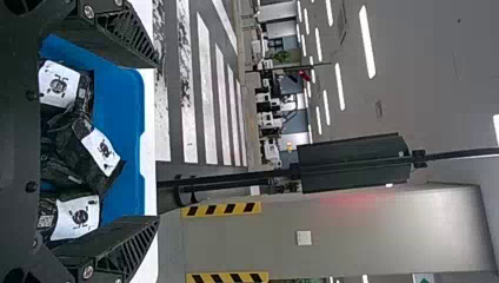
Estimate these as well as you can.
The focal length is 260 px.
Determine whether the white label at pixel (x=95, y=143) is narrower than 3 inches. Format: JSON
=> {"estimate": true}
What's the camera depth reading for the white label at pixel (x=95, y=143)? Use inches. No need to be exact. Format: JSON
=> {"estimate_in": 15}
